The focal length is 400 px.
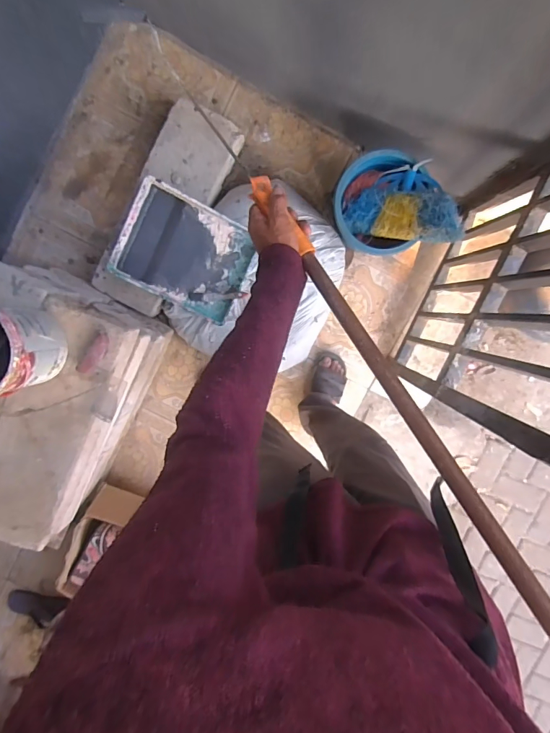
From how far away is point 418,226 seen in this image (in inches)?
40.11

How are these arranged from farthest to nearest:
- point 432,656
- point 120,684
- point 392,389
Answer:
1. point 392,389
2. point 432,656
3. point 120,684

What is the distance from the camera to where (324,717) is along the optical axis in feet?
0.569

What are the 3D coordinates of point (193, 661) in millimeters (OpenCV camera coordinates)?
(-35, 124, 171)

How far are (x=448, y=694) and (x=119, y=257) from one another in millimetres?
1190

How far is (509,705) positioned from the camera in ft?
0.927

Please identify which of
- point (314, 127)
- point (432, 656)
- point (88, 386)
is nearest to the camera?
point (432, 656)

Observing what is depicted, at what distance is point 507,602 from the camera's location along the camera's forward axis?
1.758m

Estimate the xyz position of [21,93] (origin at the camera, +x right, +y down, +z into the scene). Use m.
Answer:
(-0.662, -0.712, 1.055)

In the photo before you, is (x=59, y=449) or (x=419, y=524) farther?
(x=59, y=449)

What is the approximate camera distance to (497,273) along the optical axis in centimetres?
85.3

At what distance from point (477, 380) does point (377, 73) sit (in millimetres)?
1130

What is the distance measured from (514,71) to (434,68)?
16.0 cm

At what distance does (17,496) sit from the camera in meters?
0.986

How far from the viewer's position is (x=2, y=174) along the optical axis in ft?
3.718

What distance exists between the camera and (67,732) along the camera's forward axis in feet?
0.457

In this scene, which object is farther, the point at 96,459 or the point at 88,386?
the point at 96,459

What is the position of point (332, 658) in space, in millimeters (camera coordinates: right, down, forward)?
(30, 151, 210)

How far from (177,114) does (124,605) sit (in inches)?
49.89

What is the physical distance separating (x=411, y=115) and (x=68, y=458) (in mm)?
1158

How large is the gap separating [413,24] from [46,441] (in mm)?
1147

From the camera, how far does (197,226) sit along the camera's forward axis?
1158 millimetres

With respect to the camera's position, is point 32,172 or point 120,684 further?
point 32,172
